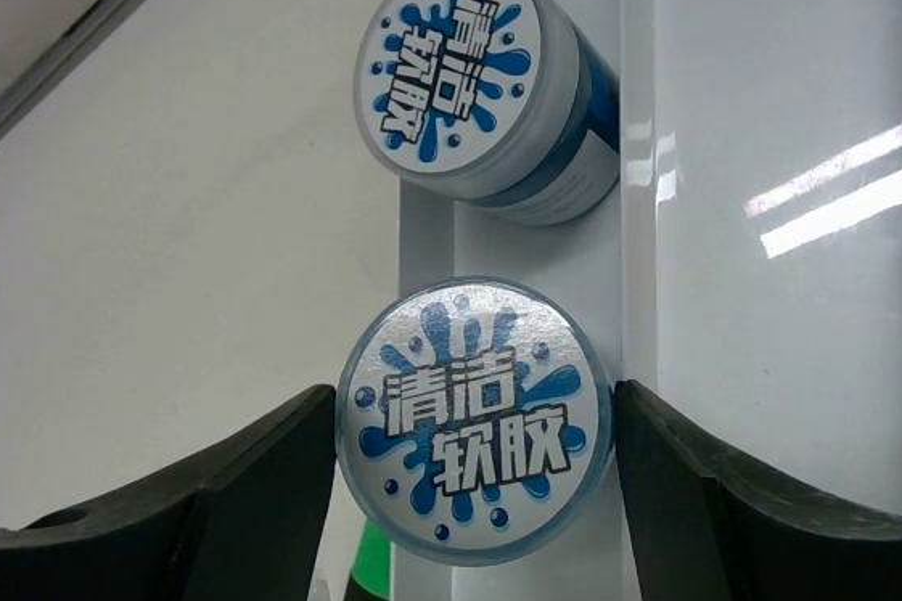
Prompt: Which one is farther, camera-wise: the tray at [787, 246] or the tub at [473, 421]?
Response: the tray

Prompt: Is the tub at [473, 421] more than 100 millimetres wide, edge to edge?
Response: no

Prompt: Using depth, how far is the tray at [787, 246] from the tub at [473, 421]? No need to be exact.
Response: approx. 0.12 metres

